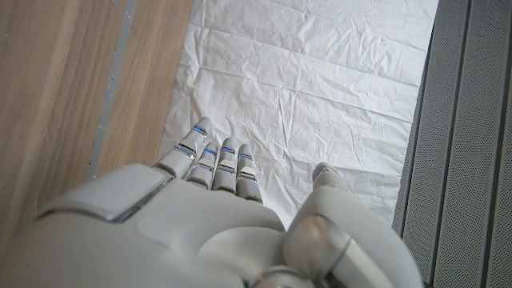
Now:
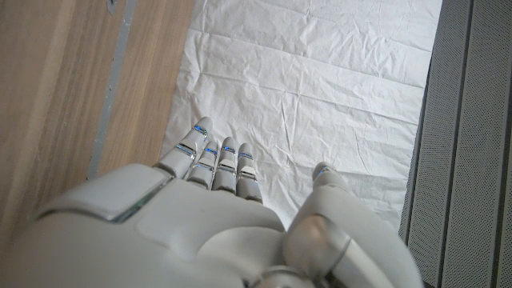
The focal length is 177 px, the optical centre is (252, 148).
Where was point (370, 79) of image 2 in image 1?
[365, 77]
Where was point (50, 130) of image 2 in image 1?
[58, 113]
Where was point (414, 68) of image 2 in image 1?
[410, 67]
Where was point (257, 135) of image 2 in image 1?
[254, 130]
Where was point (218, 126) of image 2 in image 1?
[217, 121]
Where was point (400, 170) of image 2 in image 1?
[394, 166]
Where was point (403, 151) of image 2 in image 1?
[397, 148]
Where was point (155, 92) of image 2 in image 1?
[155, 85]
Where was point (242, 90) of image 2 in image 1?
[241, 85]
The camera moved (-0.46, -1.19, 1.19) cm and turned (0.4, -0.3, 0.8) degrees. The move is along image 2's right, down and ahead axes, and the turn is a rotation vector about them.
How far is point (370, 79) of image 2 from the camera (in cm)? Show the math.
Match in image 1: (365, 77)
Lens distortion: small, but non-square pixels can throw off triangulation
Depth ≈ 59.4 cm
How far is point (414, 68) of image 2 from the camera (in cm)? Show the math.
Match in image 1: (410, 67)
Lens distortion: small, but non-square pixels can throw off triangulation
Depth ≈ 62.8 cm
